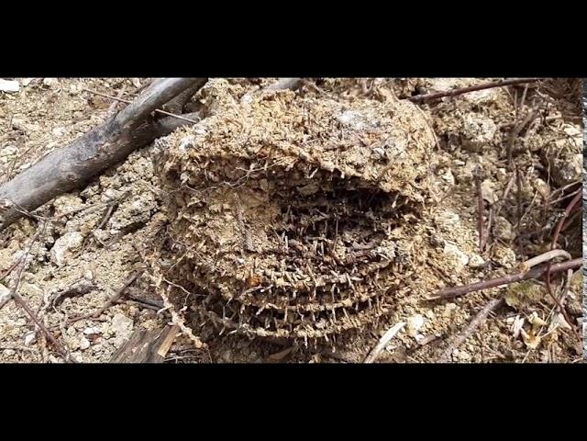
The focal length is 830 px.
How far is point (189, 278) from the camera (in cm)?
61.1
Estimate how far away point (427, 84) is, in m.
0.785
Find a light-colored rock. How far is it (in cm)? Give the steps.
Location: (477, 132)
Edges: (473, 151), (481, 115)
Apparent size = √((481 − 473)² + (151 − 115)²) = 37 px
Real size ≈ 3.4 cm
Depth = focal length × real size ÷ apparent size = 830 × 3.4 ÷ 37 = 76.3 cm
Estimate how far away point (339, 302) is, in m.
0.587
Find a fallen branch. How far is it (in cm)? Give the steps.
Location: (505, 279)
Edges: (426, 298), (582, 259)
Apparent size = √((582 − 426)² + (298 − 259)²) = 161 px
Real size ≈ 13.3 cm
Depth = focal length × real size ÷ apparent size = 830 × 13.3 ÷ 161 = 68.6 cm
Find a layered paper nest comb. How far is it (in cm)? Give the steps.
Location: (294, 210)
Edges: (176, 282), (429, 130)
Apparent size = √((429 − 176)² + (282 − 130)²) = 295 px
Real size ≈ 20.9 cm
Depth = focal length × real size ÷ apparent size = 830 × 20.9 ÷ 295 = 58.8 cm
